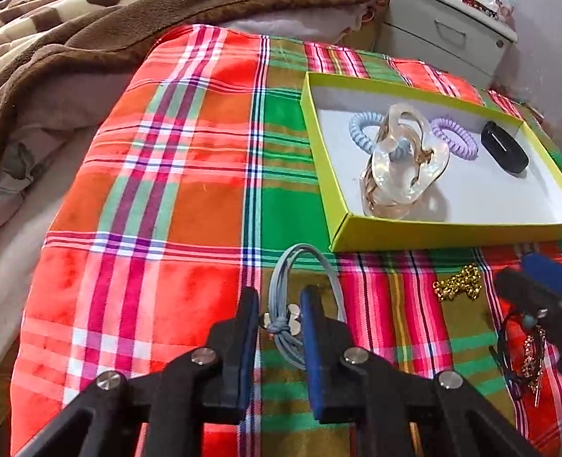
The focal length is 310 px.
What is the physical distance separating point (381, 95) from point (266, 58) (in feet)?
0.407

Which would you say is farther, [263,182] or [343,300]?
[263,182]

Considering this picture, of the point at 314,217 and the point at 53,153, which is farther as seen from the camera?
the point at 53,153

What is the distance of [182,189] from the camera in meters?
0.183

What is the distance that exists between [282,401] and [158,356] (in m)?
0.060

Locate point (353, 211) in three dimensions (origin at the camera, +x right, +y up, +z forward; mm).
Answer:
(46, 11, 193)

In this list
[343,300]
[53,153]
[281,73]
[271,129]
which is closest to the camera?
[343,300]

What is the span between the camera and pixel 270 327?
13.2 cm

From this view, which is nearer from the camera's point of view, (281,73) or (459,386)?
(459,386)

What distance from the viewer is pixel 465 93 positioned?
329mm

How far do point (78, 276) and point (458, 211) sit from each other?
255 mm

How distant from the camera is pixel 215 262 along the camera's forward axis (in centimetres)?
15.9

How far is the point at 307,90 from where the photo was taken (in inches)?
8.61

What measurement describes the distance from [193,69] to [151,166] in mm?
127

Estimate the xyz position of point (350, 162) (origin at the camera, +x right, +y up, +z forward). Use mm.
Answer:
(51, 47, 218)

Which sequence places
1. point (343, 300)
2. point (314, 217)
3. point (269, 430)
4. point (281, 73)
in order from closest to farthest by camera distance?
point (269, 430)
point (343, 300)
point (314, 217)
point (281, 73)

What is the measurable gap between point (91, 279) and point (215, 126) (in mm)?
140

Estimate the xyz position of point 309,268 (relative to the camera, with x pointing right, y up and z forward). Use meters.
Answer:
(0.015, -0.021, 0.166)

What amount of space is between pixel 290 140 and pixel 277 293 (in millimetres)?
127

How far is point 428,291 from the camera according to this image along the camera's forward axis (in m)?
0.170

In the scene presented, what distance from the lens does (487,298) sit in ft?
0.565

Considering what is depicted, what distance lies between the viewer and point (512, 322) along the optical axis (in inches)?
6.46

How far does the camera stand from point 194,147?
8.07 inches
